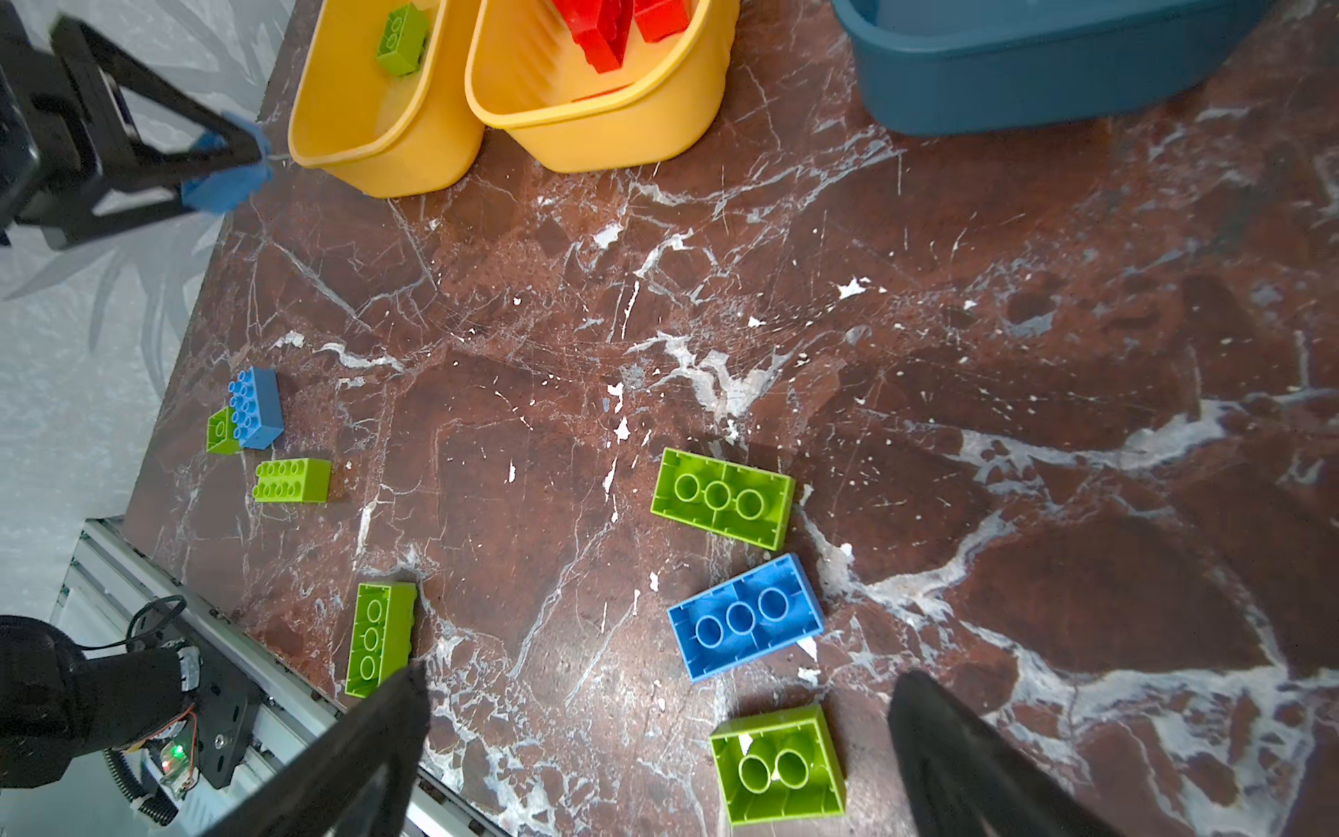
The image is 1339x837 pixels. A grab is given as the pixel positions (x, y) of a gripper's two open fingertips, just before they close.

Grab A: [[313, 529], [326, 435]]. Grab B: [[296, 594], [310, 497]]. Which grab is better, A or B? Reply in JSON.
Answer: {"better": "A", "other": "finger_hits_object"}

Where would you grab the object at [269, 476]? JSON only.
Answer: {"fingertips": [[294, 517], [304, 451]]}

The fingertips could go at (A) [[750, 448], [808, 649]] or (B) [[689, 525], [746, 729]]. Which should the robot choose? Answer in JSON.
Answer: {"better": "A", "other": "finger_hits_object"}

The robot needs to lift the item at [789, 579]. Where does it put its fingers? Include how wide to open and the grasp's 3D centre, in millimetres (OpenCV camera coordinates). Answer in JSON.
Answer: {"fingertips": [[665, 619], [842, 579]], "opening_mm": 89, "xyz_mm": [46, 80, 226]}

